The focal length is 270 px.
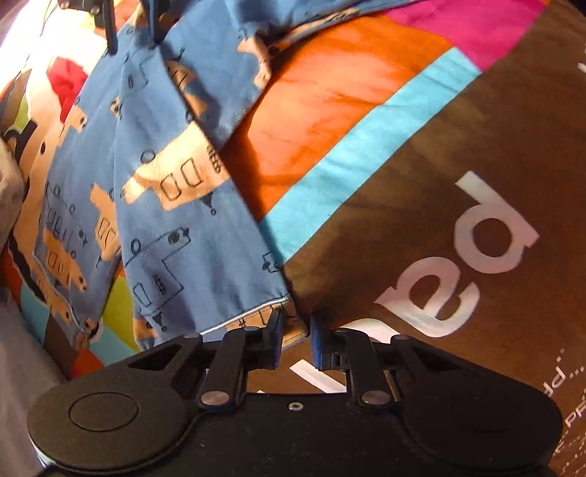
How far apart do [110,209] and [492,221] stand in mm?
269

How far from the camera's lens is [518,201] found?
127 millimetres

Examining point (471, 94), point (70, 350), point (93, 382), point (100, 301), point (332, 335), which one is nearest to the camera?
point (93, 382)

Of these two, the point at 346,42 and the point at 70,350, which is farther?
the point at 70,350

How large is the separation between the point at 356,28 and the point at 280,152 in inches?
3.82

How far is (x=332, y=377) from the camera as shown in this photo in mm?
169

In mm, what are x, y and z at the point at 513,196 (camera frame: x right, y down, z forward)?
(133, -35, 127)

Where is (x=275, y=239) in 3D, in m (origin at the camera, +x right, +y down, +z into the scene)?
(-0.013, -0.008, 0.160)

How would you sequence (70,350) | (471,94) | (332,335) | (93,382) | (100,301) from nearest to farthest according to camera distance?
1. (93,382)
2. (332,335)
3. (471,94)
4. (100,301)
5. (70,350)

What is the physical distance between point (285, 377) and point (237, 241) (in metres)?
0.098

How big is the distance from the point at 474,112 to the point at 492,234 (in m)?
0.075

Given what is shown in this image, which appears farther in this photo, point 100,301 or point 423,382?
point 100,301

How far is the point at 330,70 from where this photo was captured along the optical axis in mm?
134

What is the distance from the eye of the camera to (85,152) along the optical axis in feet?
0.578

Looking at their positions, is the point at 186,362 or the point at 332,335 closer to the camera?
the point at 186,362

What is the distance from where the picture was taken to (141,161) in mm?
162

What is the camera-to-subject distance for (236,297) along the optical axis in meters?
0.171

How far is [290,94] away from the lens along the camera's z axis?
14.2cm

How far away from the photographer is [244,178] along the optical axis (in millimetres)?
157

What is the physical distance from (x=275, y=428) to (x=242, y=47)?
19.2 centimetres

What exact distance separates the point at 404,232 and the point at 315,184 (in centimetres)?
5.7

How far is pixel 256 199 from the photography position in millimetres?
158

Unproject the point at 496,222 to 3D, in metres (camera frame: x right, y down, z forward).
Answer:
(0.120, -0.019, 0.132)
